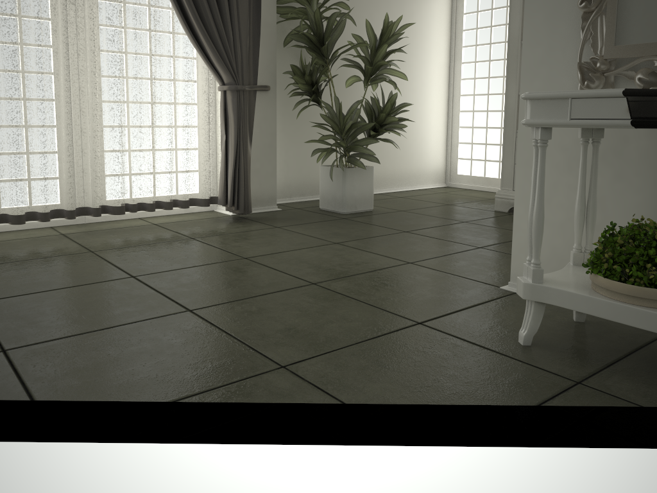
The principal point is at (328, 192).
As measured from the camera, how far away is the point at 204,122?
3.97m

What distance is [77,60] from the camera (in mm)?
3478

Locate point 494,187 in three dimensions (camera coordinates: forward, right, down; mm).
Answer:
(5805, 1706, -53)

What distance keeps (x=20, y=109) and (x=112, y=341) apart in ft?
6.59

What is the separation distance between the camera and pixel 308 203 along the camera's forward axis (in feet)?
16.2

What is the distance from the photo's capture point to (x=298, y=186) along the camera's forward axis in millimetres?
5027

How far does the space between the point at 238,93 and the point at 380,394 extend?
2751 mm

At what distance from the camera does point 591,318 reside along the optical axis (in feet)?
6.82

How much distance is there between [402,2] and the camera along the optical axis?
5599 millimetres

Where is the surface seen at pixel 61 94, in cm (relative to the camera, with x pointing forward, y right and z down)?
(342, -161, -59)

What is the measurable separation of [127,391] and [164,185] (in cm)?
249

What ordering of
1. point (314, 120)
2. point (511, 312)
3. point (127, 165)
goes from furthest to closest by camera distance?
point (314, 120) > point (127, 165) > point (511, 312)

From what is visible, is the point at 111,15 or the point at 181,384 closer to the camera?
the point at 181,384

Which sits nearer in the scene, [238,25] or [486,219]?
[238,25]

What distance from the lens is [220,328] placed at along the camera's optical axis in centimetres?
195

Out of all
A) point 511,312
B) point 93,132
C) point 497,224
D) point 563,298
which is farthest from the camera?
point 497,224

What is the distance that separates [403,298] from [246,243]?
1265 mm

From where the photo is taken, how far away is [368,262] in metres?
2.87

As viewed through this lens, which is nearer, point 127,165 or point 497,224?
point 127,165

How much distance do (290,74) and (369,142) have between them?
868mm

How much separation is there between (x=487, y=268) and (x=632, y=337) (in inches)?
36.6

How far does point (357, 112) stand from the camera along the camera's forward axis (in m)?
4.36

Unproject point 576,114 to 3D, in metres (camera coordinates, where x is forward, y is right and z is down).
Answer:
(1.62, 0.71, -0.22)
